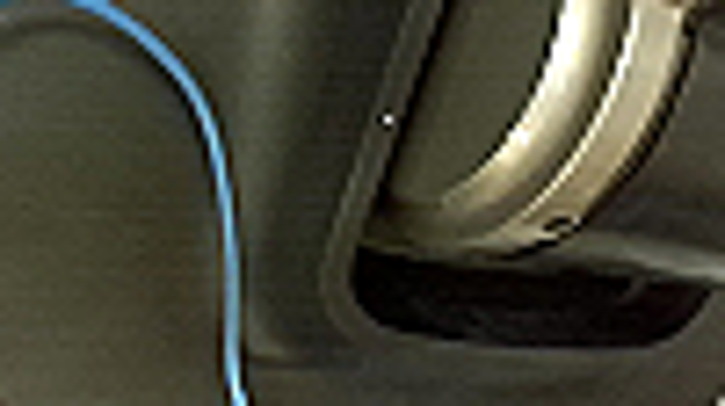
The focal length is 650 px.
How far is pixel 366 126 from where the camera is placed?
0.635ft

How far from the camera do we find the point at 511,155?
0.166 meters

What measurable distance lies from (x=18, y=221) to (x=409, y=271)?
152 mm

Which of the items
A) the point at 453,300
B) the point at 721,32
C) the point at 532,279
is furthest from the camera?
the point at 532,279

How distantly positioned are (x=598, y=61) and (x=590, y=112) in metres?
0.012

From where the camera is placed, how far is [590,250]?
190 millimetres

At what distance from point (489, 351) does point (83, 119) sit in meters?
0.163

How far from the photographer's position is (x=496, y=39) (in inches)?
6.87

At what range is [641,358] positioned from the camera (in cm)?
29.0

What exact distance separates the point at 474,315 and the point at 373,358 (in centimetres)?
4.6

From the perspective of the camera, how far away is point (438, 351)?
23.6 centimetres

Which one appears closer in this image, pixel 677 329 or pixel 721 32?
pixel 721 32

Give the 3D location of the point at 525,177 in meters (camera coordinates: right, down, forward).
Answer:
(0.041, -0.006, 0.166)

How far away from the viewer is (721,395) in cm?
38.1

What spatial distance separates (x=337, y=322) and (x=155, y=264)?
0.202 feet

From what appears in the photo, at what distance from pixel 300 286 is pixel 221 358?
1.47 inches

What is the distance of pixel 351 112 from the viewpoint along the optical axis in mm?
197

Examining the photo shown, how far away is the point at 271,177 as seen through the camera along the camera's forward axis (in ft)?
0.676

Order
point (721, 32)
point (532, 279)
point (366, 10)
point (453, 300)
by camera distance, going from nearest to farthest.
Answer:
1. point (721, 32)
2. point (366, 10)
3. point (453, 300)
4. point (532, 279)

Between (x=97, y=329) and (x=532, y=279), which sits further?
(x=532, y=279)

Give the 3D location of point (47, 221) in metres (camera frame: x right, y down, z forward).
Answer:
(-0.090, 0.005, 0.182)

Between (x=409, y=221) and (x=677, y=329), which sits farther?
(x=677, y=329)

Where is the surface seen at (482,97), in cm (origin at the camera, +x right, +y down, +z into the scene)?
(3.2, -2.8, 17.6)
